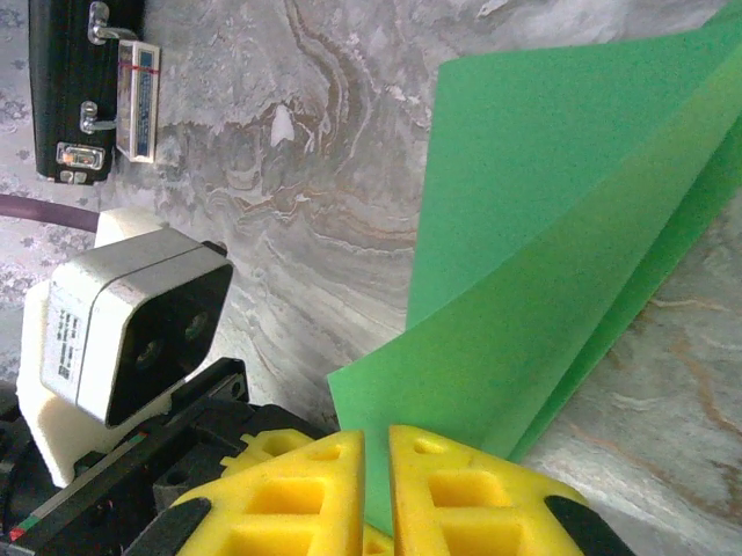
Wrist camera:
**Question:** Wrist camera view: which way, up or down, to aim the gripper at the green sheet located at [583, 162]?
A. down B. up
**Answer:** B. up

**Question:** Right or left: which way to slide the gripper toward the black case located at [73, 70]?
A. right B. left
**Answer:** B. left

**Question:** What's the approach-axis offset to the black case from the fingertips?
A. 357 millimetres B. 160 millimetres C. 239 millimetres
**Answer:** A. 357 millimetres

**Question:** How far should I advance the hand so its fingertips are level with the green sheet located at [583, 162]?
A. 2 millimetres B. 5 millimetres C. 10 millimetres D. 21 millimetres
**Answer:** D. 21 millimetres

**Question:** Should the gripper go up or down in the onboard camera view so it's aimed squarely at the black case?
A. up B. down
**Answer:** A. up

